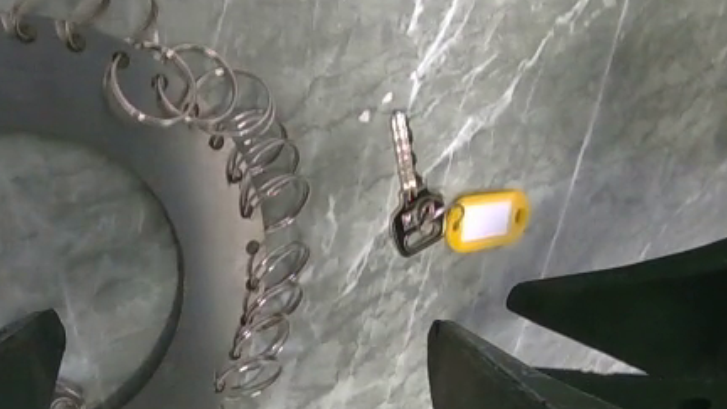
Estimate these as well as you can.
Measured along the approach axis, the fingertips are short of the yellow-tagged key by 0.092 meters.
The lateral move that lines the hand up with the yellow-tagged key is 0.089 meters to the right.
